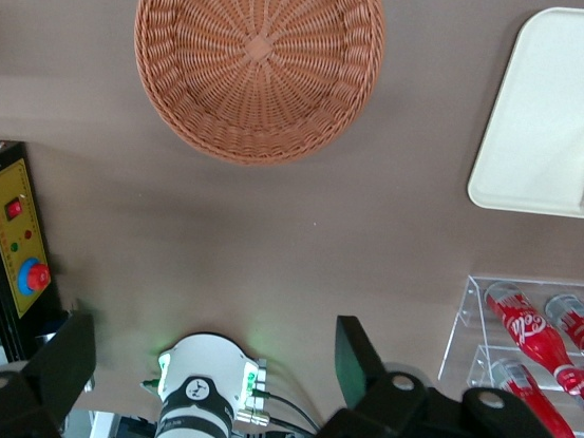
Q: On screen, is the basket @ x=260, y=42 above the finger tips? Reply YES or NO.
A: YES.
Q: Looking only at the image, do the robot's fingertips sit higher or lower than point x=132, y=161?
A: Lower.
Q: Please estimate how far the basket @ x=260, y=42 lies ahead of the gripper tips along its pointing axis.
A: 39.1 centimeters.
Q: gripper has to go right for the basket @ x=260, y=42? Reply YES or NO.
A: YES.
